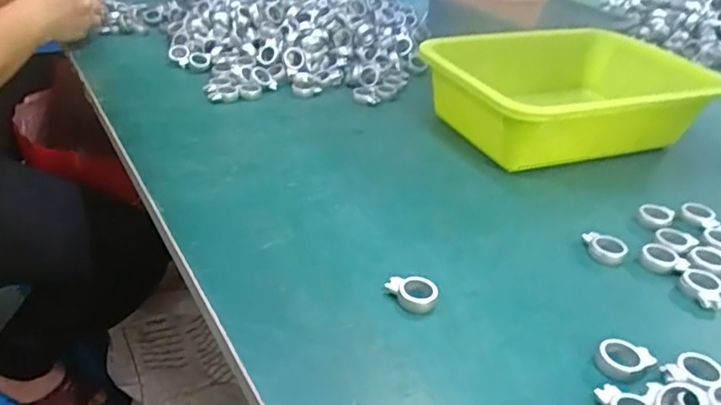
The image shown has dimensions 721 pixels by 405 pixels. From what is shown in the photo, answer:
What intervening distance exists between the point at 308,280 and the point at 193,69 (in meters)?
0.40

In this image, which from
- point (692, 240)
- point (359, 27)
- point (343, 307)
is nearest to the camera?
point (343, 307)

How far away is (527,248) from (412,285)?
4.51 inches

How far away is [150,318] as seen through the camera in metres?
0.85

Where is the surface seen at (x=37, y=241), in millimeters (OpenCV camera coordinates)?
(-419, 50, 719)

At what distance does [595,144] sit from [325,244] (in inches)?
11.60

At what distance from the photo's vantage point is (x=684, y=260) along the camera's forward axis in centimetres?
44.9

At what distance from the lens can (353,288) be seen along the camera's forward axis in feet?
1.29

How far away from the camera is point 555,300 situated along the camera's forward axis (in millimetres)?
406

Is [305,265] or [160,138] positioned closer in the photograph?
[305,265]

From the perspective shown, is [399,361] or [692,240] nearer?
[399,361]

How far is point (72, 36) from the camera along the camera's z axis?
30.39 inches

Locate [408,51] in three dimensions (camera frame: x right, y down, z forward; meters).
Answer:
(0.061, -0.198, 0.774)

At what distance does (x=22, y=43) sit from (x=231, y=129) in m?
0.34

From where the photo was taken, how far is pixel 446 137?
1.999 ft

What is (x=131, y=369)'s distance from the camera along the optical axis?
88.7 cm

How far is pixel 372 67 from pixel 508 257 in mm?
357

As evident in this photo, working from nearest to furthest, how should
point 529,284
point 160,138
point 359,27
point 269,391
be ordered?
point 269,391, point 529,284, point 160,138, point 359,27

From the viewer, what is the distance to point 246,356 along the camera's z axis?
0.33 meters

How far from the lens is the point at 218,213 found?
45.1cm

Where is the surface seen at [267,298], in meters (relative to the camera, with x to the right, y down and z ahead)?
(-0.062, 0.064, 0.381)

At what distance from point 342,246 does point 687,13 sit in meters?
0.73

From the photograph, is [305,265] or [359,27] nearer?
[305,265]
